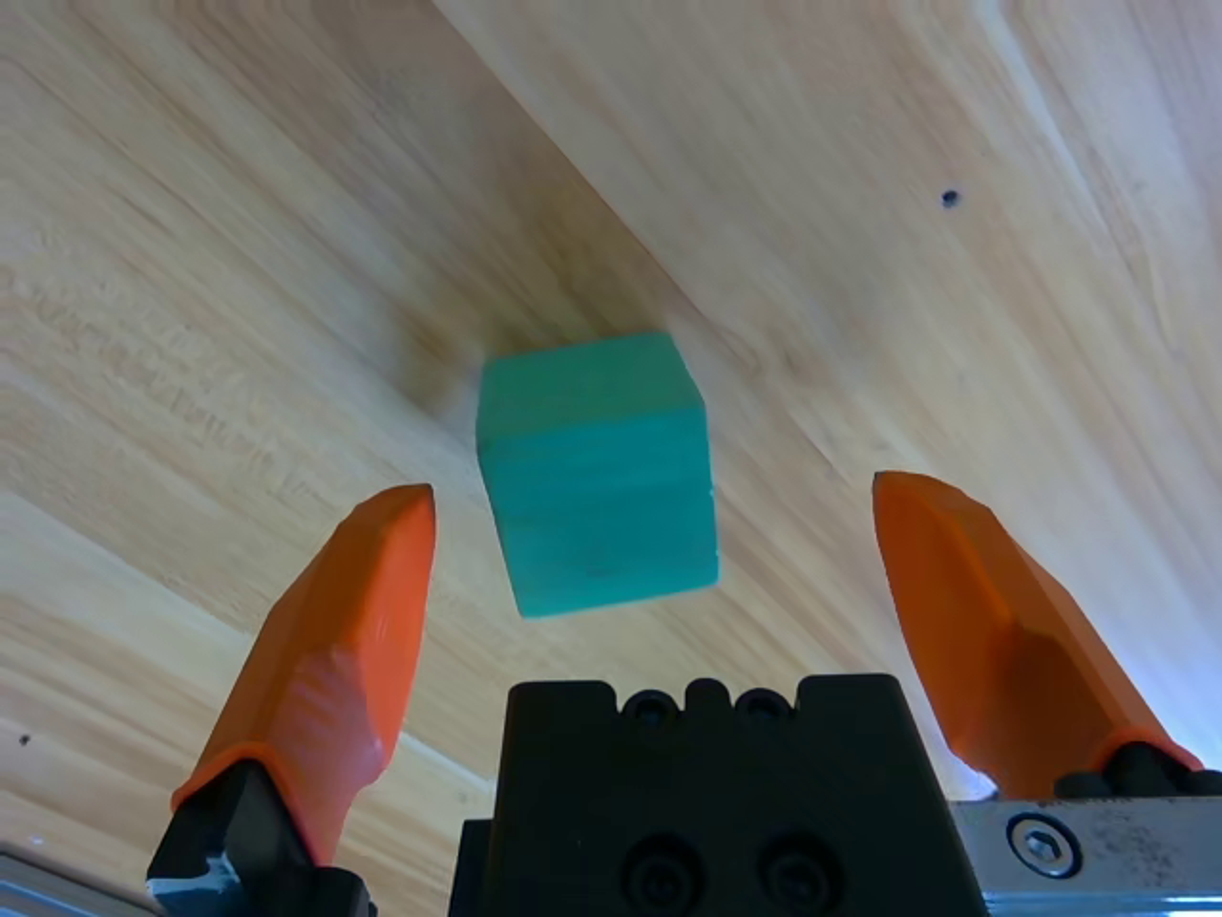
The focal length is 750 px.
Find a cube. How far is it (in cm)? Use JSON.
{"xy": [596, 472], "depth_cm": 13.2}
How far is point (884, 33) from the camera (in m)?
0.140
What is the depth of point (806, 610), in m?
0.208
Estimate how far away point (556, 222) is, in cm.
15.1
